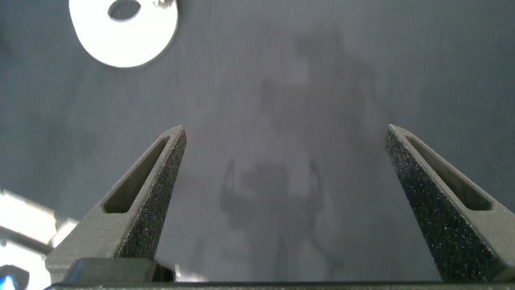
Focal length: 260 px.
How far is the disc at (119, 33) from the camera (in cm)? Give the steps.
True size ~ 12.5 cm
Edges: (76, 33), (173, 33)
Apparent size = 173 - 76 = 97 px
Distance = focal length * true size / apparent size = 260 * 12.5 / 97 = 33.5 cm
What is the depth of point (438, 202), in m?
0.086
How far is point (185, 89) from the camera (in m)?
0.339
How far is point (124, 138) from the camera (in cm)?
33.9
